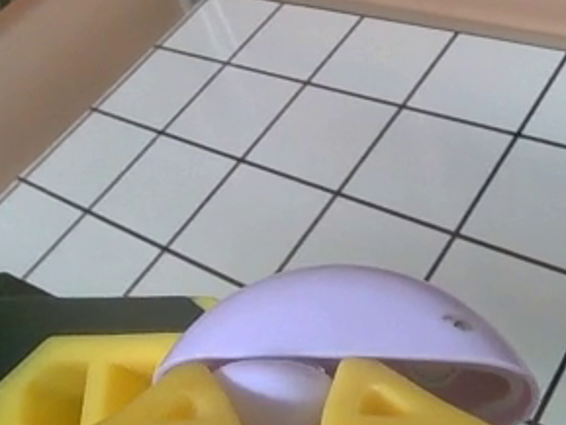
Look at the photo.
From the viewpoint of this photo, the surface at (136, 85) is 77.2 cm away.
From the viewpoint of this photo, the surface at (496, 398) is 10.0 cm away.
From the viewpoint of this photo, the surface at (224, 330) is 9.3 cm away.
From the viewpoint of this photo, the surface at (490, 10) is 67.1 cm away.
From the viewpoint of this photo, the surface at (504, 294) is 49.7 cm away.
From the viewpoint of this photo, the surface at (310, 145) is 63.7 cm away.
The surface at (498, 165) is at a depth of 56.5 cm.
